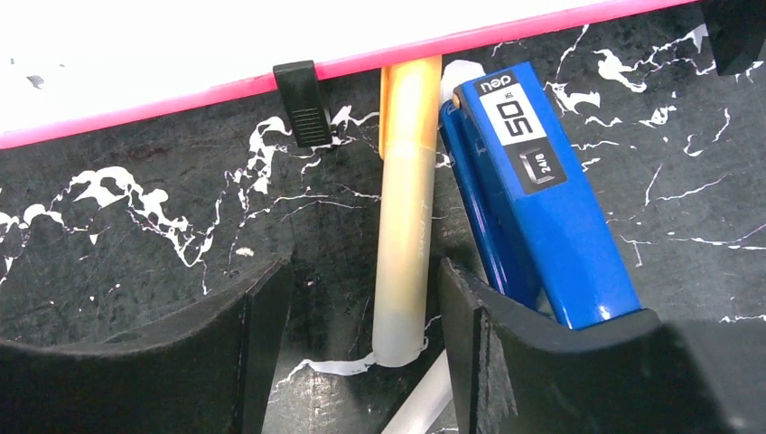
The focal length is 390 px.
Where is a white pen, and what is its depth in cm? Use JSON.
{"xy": [425, 402], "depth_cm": 15.2}
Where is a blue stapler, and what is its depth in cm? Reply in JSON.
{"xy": [533, 199], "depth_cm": 11.1}
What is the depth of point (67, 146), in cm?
16.3
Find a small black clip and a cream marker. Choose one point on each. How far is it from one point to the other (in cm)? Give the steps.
Small black clip: pixel (301, 101), depth ≈ 12.9 cm
Cream marker: pixel (402, 208), depth ≈ 14.2 cm
Offset in the image plane ≈ 4.9 cm
Depth offset = 14.2 − 12.9 = 1.3 cm
Straight-line distance = √(offset in the image plane² + depth offset²) = √(4.9² + 1.3²) = 5.1 cm
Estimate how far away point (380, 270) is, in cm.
14.4
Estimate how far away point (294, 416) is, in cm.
15.7
